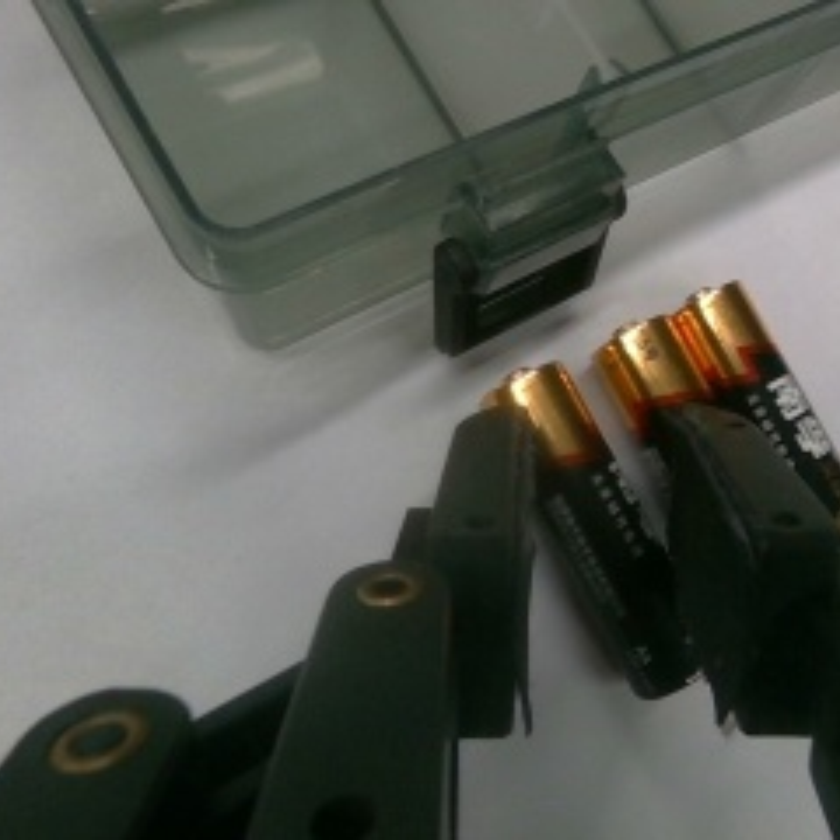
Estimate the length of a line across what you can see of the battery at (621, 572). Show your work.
Actual size ≈ 4.4 cm
Endpoints: (522, 373), (678, 686)
Apparent size = sqrt((678 - 522)^2 + (686 - 373)^2) = 350 px
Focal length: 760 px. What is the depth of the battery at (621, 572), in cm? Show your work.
Distance = focal length * actual size / apparent size = 760 * 4.4 / 350 = 9.6 cm
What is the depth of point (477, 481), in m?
0.08
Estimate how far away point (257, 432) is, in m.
0.11
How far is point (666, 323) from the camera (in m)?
0.12
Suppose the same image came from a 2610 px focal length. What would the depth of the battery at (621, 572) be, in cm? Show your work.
Distance = focal length * actual size / apparent size = 2610 * 4.4 / 350 = 32.8 cm
